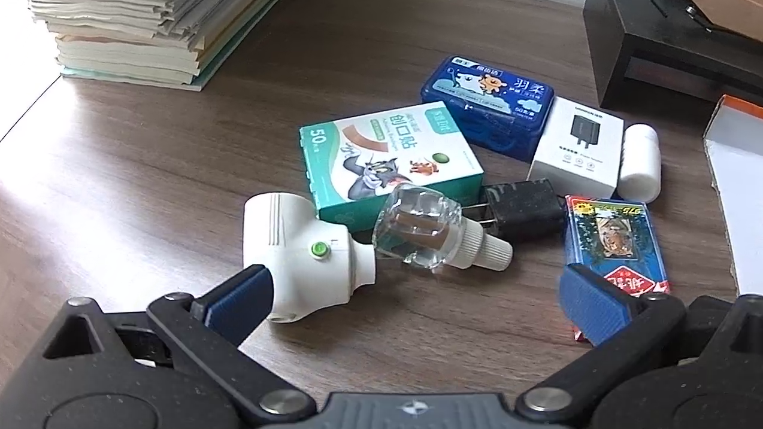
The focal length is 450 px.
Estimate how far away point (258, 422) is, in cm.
5.8
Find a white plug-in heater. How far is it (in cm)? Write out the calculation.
Pixel: (293, 259)
Edge pixels: (285, 192), (327, 308)
Size in pixels = √((327 − 285)² + (308 − 192)²) = 123 px
Physical size ≈ 5.9 cm
Distance from the camera = focal length × physical size / size in pixels = 450 × 5.9 / 123 = 21.6 cm
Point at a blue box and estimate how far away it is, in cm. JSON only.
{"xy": [489, 104], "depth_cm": 30.2}
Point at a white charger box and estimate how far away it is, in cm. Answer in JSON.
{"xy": [578, 147], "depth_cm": 28.6}
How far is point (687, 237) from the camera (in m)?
0.27
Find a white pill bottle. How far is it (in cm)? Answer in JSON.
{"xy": [639, 162], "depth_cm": 27.6}
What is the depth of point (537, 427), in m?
0.05
